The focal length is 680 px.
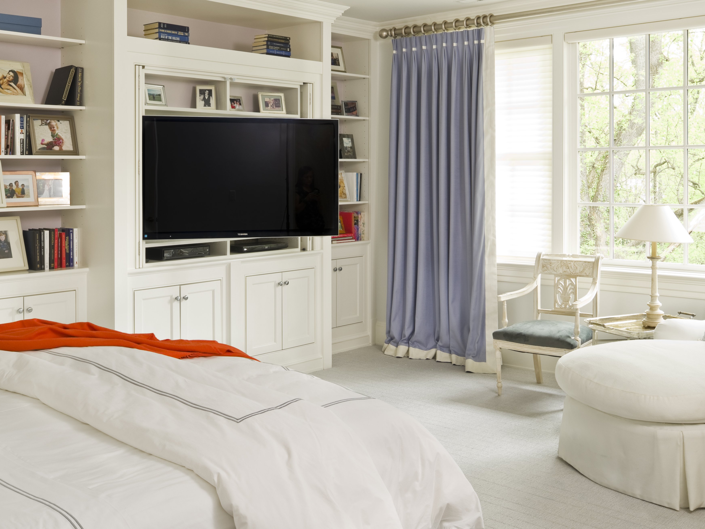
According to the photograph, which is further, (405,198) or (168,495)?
(405,198)

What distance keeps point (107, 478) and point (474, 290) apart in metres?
3.65

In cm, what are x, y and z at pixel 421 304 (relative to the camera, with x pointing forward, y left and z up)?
(512, -51, -30)

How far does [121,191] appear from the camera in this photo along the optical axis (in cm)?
368

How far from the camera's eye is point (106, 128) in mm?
3649

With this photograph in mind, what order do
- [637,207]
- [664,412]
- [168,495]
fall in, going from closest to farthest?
[168,495], [664,412], [637,207]

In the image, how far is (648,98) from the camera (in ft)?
14.2

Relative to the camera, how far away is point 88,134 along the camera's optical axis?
3748 millimetres

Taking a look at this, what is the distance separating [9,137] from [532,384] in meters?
3.41

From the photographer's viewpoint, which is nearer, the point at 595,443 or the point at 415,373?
the point at 595,443

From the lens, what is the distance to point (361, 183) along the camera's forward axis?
5.40m

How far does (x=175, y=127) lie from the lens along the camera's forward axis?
3876mm

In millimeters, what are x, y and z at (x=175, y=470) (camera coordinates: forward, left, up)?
(1497, 390, -454)

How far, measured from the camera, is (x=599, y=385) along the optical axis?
2.85m

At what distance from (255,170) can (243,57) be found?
717 millimetres

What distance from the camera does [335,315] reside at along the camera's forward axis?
5.32 meters

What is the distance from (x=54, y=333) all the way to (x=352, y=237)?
10.3ft

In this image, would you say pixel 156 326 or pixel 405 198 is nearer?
pixel 156 326

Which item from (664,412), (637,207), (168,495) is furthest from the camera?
(637,207)

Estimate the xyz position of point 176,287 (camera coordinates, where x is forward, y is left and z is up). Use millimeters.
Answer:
(4009, 1041, -136)

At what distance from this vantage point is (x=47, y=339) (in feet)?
7.69

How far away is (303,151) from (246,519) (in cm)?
315

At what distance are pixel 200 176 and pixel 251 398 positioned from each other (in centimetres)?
242
